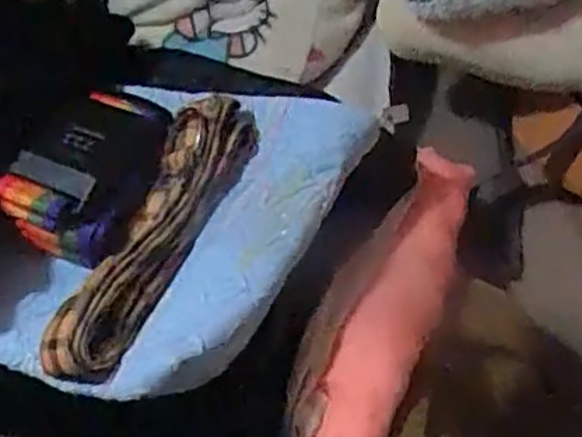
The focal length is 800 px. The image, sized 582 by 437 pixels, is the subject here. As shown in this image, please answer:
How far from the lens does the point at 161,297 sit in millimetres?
417

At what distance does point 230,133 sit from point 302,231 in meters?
0.091

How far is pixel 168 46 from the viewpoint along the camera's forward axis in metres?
0.587

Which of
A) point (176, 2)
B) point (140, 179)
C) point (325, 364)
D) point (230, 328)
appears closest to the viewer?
point (230, 328)

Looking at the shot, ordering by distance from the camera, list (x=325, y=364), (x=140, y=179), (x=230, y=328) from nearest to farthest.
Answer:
(x=230, y=328) < (x=325, y=364) < (x=140, y=179)

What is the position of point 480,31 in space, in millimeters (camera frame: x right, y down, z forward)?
(124, -122, 521)

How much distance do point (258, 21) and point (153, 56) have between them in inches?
3.24

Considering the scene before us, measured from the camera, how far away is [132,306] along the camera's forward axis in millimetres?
415

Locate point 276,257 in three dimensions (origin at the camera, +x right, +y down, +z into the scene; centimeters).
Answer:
(-0.7, 1.9, 39.7)

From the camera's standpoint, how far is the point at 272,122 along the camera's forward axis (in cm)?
47.2

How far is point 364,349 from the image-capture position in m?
0.426

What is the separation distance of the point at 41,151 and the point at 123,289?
0.105m

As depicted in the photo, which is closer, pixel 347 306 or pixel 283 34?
pixel 347 306

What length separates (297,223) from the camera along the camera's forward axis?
1.341 ft

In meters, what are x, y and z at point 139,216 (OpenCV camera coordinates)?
(-0.087, -0.001, 0.458)

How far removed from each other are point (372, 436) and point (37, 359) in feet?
0.608

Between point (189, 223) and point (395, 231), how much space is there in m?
0.124

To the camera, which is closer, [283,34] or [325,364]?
[325,364]

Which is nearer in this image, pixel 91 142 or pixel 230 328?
pixel 230 328

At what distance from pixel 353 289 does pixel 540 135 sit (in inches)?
7.70

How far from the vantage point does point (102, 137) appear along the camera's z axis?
47.6cm

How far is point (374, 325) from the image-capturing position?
43.3cm

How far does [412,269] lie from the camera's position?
458 mm
